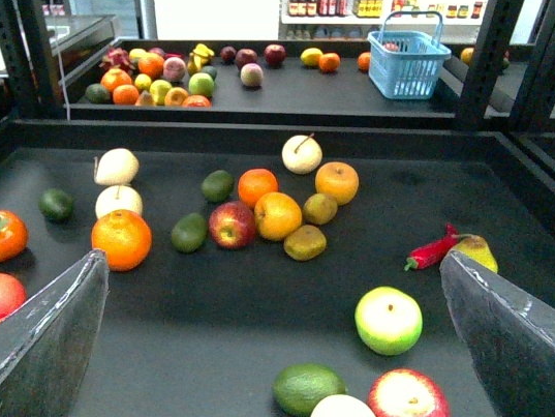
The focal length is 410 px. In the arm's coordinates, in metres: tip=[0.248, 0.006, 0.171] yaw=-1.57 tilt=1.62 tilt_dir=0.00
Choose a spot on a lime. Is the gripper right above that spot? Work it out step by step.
Lime: pixel (307, 388)
Where the gripper would land: below the picture
Offset right in the picture ~ 0.060 m
Offset up in the picture ~ 0.221 m
Picture right, in the arm's axes = (cos(yaw), sin(yaw)) = (cos(-1.57), sin(-1.57)) = (0.001, -1.000)
Picture up, in the arm's axes = (-sin(yaw), cos(yaw)) = (1.000, 0.001)
Move = offset right * picture right + offset up * picture up = 0.060 * (0.001, -1.000) + 0.221 * (1.000, 0.001) = (0.221, -0.060) m
Target = tip + move = (0.248, 0.006) + (0.221, -0.060) = (0.469, -0.054) m
Distance to move = sqrt(0.221**2 + (-0.060)**2) = 0.229 m
Lined up (within 0.02 m)? 0.229 >= 0.02, so no
